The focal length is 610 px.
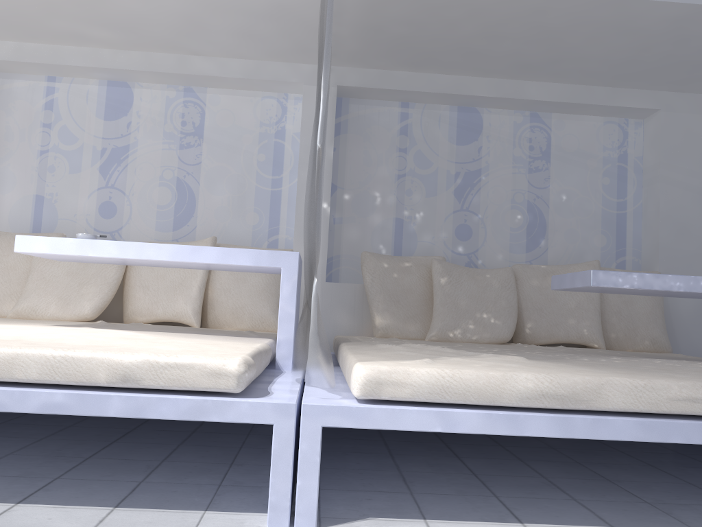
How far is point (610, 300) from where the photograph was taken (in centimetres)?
348

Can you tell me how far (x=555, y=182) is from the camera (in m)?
3.88

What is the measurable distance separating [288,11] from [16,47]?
5.72ft

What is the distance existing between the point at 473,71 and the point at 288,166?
1.25 meters

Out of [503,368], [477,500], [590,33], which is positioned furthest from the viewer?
[590,33]

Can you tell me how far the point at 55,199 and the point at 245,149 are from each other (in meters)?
1.19

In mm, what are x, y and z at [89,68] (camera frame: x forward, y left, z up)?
(3597, 1547, 1154)

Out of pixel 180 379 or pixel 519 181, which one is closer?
pixel 180 379

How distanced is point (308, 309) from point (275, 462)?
48cm

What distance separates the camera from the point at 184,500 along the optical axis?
164 centimetres

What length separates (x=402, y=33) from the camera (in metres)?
3.19

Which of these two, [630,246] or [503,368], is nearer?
[503,368]

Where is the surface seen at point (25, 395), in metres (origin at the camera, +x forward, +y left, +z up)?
(1.46, 0.78, -0.32)

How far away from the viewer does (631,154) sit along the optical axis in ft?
12.9

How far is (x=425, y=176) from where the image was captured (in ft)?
12.6

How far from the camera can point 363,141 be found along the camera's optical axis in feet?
12.6

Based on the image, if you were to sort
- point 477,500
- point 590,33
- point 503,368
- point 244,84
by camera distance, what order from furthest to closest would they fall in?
point 244,84 > point 590,33 > point 477,500 > point 503,368

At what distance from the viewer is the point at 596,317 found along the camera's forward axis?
339 centimetres

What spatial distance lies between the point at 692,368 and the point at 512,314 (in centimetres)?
135

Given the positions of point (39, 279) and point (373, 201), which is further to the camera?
point (373, 201)

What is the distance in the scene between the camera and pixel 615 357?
247 centimetres

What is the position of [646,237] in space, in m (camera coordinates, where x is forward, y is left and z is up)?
(3.82, -1.86, 0.16)

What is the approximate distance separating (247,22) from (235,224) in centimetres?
118
